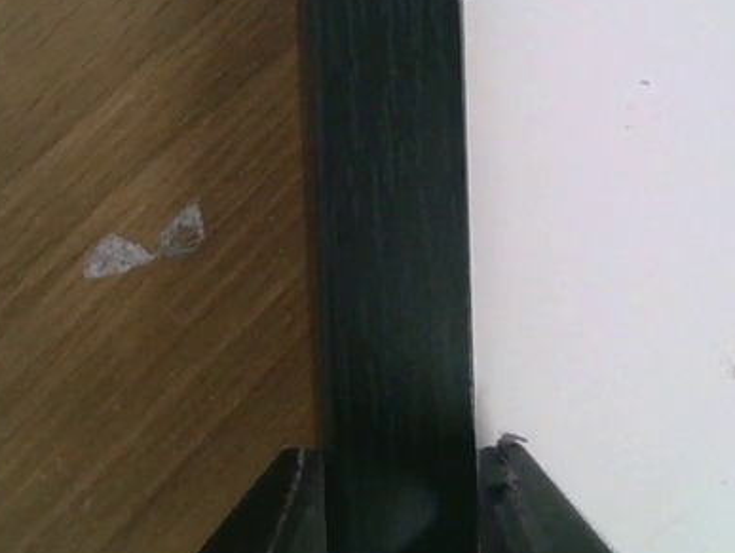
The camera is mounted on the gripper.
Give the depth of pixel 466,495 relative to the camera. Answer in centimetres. 9.3 cm
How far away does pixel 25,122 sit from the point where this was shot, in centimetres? 10.3 cm
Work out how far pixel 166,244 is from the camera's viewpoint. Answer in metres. 0.108 m
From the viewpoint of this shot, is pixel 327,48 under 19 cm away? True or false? true
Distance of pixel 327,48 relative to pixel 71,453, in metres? 0.068 m
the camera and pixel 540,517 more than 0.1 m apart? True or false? false
